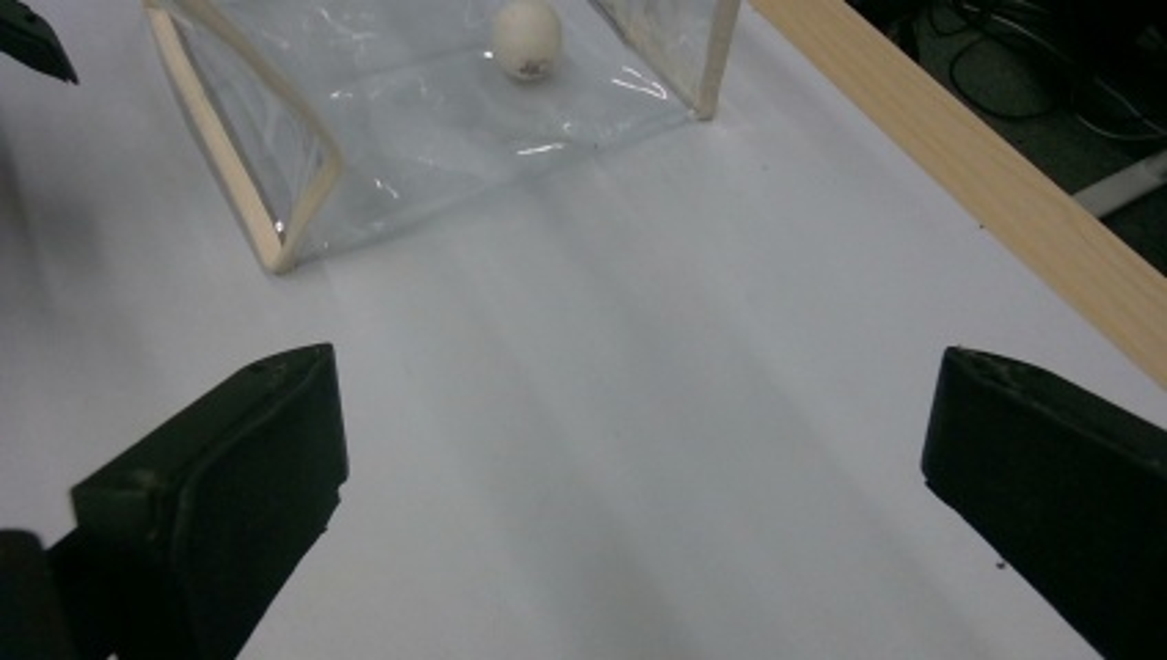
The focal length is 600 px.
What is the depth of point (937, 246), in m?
0.309
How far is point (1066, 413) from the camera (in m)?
0.069
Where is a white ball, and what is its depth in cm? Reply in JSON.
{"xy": [529, 31], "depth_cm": 33.1}
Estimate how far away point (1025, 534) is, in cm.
7.4
